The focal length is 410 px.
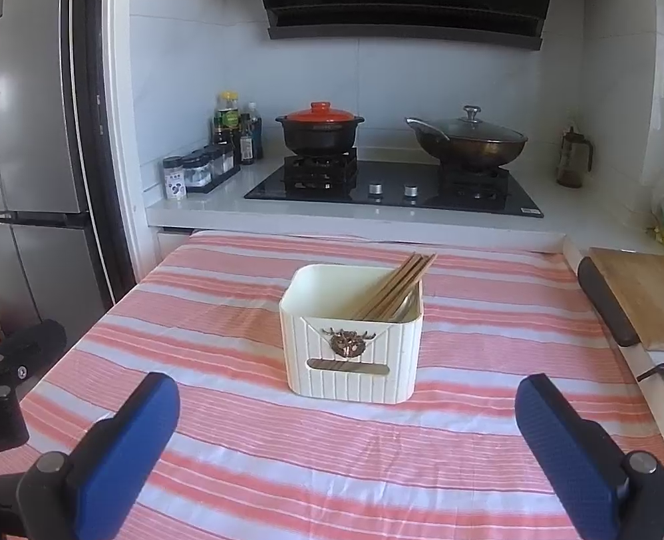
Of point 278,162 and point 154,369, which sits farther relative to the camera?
point 278,162

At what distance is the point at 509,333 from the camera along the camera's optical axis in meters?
0.595

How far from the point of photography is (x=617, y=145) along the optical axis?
35.30 inches

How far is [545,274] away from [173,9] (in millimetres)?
1178

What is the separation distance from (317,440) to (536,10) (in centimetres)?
124.7

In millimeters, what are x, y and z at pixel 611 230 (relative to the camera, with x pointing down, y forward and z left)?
(-89, 824, -677)

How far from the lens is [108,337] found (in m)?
0.592

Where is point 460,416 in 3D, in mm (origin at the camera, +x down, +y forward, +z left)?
(180, 460, -155)

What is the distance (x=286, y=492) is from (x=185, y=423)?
6.25 inches

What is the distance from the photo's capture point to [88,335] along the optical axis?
0.598m

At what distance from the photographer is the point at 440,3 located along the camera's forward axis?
3.255 feet

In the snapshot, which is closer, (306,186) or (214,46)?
(306,186)

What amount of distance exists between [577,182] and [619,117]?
30.9 cm

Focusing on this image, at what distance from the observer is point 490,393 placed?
0.488 metres

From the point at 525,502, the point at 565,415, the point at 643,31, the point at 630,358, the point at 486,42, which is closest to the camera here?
the point at 565,415

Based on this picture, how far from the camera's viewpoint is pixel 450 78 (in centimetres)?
121.4

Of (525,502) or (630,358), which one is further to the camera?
(630,358)

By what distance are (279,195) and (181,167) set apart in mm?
275

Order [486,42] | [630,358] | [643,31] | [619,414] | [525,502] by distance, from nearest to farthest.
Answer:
[525,502]
[619,414]
[630,358]
[643,31]
[486,42]

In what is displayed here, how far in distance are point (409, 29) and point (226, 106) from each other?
659 millimetres

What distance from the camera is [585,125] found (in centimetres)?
109.0

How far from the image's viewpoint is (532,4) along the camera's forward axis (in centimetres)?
91.2

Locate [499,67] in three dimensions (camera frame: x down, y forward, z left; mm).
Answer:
(-671, 1159, -557)
